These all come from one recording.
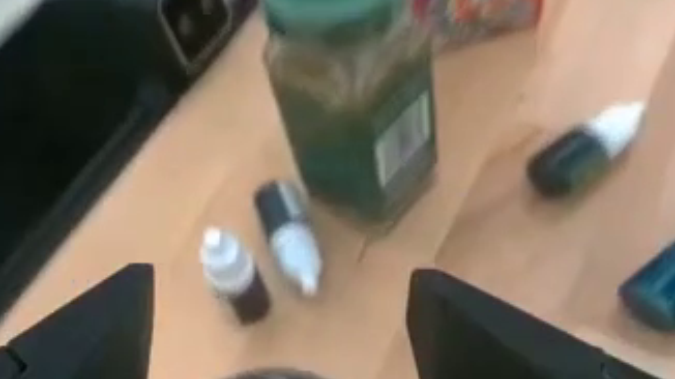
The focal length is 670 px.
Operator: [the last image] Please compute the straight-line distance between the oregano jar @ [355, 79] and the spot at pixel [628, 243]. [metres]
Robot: 0.119 m
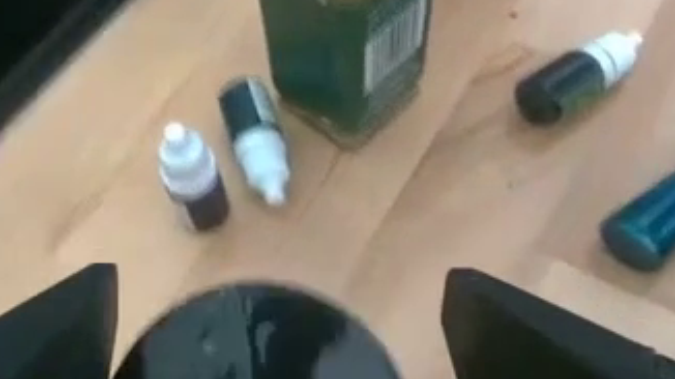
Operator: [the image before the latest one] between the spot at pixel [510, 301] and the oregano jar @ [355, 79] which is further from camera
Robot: the spot at pixel [510, 301]
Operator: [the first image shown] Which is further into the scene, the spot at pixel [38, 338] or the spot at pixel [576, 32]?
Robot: the spot at pixel [576, 32]
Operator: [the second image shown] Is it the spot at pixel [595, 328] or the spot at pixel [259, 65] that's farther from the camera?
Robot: the spot at pixel [259, 65]
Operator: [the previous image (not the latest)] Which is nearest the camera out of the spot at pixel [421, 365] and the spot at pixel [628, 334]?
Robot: the spot at pixel [421, 365]
